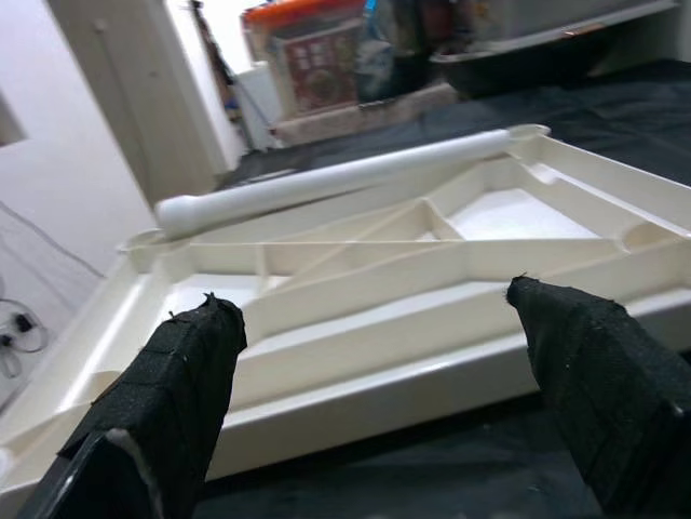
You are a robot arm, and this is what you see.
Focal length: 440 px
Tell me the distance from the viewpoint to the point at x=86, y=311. 32.4 centimeters
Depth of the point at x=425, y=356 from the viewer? 22.2 centimeters
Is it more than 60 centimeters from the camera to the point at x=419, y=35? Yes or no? Yes
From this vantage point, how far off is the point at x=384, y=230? 38.1 centimeters
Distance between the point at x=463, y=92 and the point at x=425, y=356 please 79.0 centimeters
